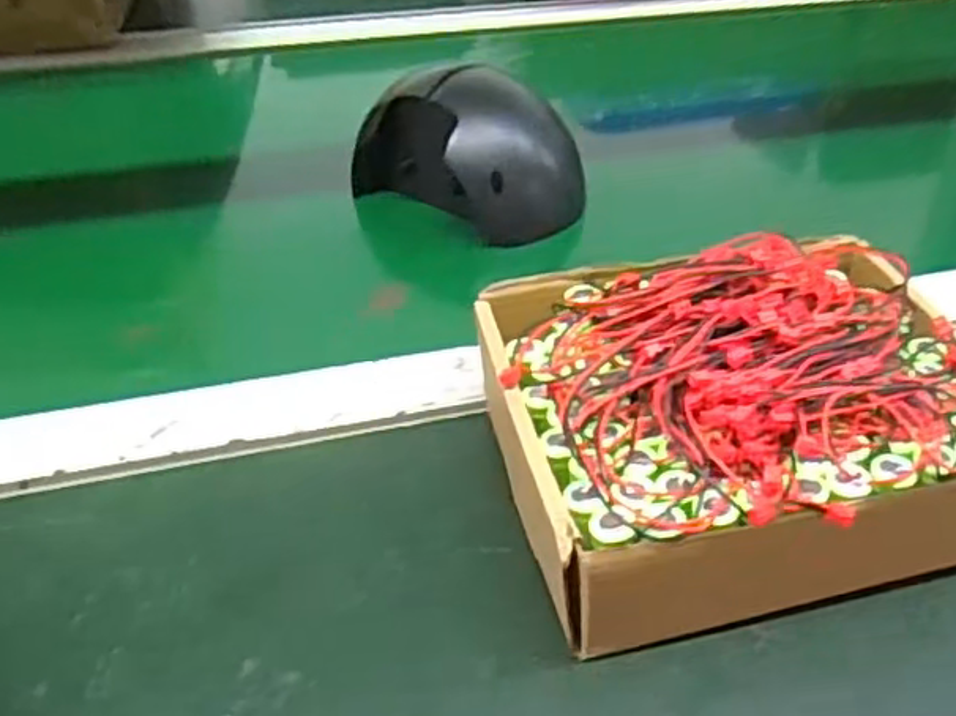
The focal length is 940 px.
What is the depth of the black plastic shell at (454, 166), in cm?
50.2
